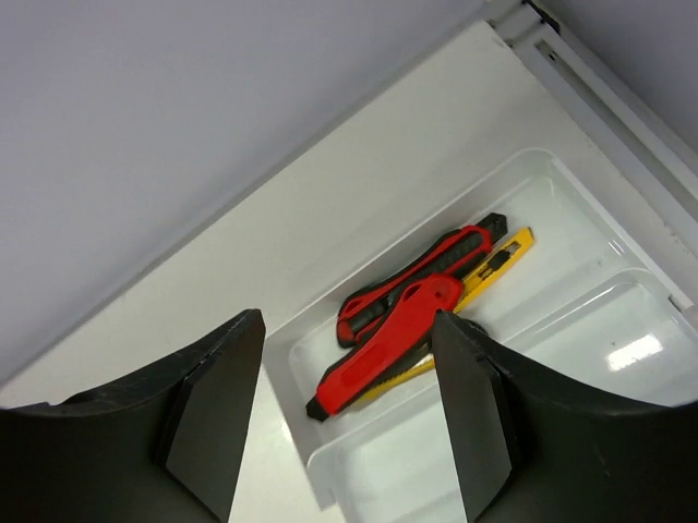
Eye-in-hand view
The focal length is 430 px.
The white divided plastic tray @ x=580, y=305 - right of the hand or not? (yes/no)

Yes

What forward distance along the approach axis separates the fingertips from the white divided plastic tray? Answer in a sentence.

Counting only the direction the gripper points, the white divided plastic tray is ahead of the jaw tips by 0.084 m.

